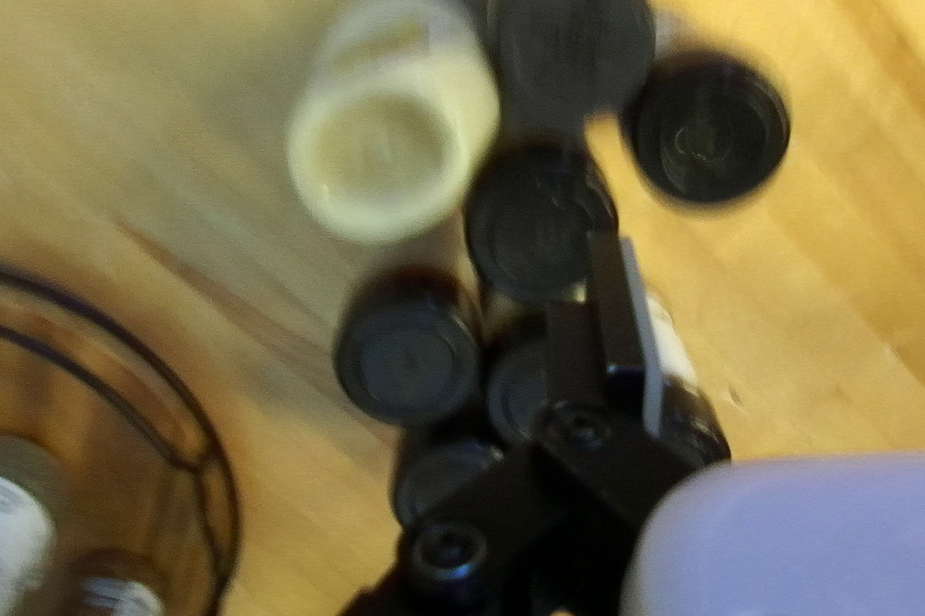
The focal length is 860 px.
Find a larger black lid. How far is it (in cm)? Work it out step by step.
Pixel: (569, 7)
Edge pixels: (492, 39), (654, 39)
Size in the image = 654 - 492 = 162 px
Actual size ≈ 4.1 cm
Distance = focal length × actual size / size in the image = 860 × 4.1 / 162 = 21.8 cm
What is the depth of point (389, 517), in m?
0.41
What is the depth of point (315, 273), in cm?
36.0
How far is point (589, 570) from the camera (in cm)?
10.8
